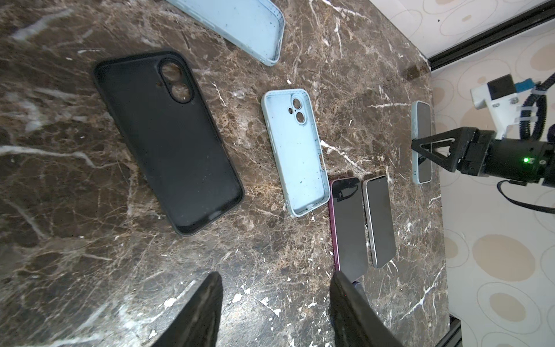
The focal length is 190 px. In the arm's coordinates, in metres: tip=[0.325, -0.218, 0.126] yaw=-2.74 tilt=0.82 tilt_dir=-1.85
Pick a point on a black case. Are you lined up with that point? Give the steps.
Black case: at (168, 141)
Where the gripper would land if lowered vertically: (205, 244)
Gap right in the picture ≈ -0.039 m
Gap up in the picture ≈ 0.088 m
Picture right, in the arm's axes = (cos(yaw), sin(yaw)) = (cos(-2.74), sin(-2.74)) = (-0.920, -0.391)
Picture up, in the arm's axes = (-sin(yaw), cos(yaw)) = (0.391, -0.920)
Move = gap right × picture right + gap up × picture up = -0.039 × (-0.920, -0.391) + 0.088 × (0.391, -0.920) = (0.070, -0.066) m
Goal = tip + move = (0.325, -0.218) + (0.070, -0.066) = (0.395, -0.284) m
Distance to move = √(0.070² + (-0.066)²) = 0.096 m
Lined up (within 0.02 m)? 0.096 ≥ 0.02, so no
